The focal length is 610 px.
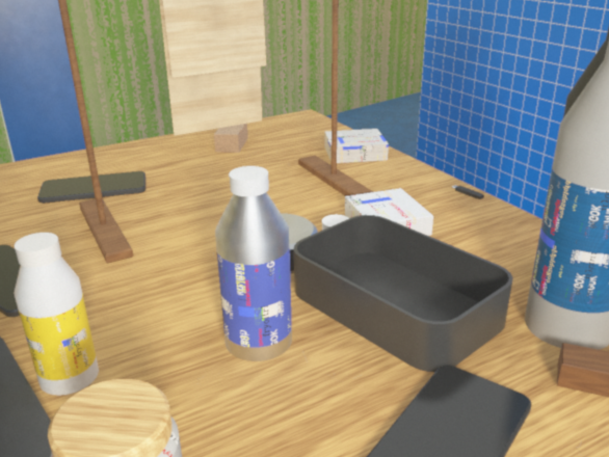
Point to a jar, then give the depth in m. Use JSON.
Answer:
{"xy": [115, 437], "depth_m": 0.291}

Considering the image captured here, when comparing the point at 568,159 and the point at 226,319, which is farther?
the point at 226,319

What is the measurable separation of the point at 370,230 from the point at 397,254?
4.0cm

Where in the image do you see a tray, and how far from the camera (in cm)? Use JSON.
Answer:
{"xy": [405, 283], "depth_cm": 62.5}

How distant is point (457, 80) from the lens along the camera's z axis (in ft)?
4.020

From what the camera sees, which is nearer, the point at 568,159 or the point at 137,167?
the point at 568,159

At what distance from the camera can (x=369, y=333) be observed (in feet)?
1.778

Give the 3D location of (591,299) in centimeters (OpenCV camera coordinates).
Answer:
(23.6, 5.8, 50.4)

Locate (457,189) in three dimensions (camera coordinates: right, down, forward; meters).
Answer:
(0.207, -0.053, 0.832)

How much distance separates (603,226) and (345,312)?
22.4 centimetres

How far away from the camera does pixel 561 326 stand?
1.720 feet

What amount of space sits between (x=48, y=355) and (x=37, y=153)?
7.340 ft

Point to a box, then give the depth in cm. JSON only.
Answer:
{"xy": [231, 138], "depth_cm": 97.4}

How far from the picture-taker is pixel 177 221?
2.510ft

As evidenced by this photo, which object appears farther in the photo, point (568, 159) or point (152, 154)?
point (152, 154)

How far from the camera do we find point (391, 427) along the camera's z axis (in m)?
0.442

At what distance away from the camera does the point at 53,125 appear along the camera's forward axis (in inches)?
97.44

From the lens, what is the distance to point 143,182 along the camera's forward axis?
0.859 m

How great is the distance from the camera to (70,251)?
27.54 inches

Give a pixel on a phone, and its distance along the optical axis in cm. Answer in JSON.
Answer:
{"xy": [84, 188], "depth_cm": 84.2}

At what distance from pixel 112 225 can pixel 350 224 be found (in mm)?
287
